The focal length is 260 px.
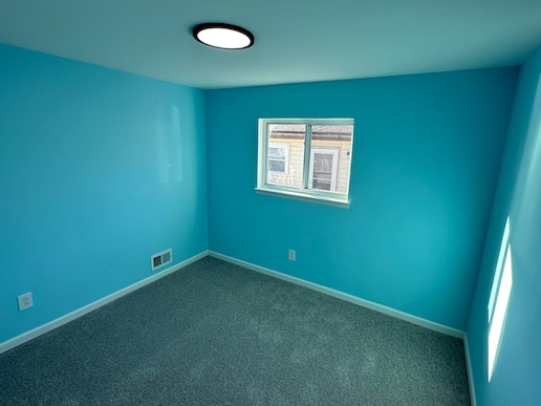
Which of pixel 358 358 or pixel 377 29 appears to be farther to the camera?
pixel 358 358

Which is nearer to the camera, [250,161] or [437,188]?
[437,188]

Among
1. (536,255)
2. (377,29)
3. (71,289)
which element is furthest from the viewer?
(71,289)

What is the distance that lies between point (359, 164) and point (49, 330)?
292cm

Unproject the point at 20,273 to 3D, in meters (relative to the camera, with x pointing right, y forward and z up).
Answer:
(-1.81, 2.00, -0.50)

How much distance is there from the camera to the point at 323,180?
2.69 meters

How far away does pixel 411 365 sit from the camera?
188cm

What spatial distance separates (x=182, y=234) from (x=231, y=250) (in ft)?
2.05

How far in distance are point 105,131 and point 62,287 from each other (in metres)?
1.34

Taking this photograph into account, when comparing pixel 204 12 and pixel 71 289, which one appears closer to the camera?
pixel 204 12

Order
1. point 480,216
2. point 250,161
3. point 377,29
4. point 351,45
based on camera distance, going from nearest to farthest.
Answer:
1. point 377,29
2. point 351,45
3. point 480,216
4. point 250,161

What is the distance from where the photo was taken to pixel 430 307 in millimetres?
2221

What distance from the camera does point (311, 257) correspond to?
277 centimetres

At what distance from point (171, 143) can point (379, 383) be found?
282cm

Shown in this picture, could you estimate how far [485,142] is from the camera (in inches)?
69.9

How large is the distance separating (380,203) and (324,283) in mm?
1064

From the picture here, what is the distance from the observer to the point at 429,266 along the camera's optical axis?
2.16 metres

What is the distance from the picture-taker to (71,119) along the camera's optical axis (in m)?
2.07

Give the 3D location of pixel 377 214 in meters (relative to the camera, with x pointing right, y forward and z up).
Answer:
(0.99, 2.30, -0.10)

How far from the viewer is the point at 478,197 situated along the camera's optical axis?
1869mm

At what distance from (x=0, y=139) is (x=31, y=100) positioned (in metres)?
0.33

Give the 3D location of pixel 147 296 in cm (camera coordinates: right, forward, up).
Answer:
(-121, 268, -92)

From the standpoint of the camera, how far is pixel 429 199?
205 centimetres
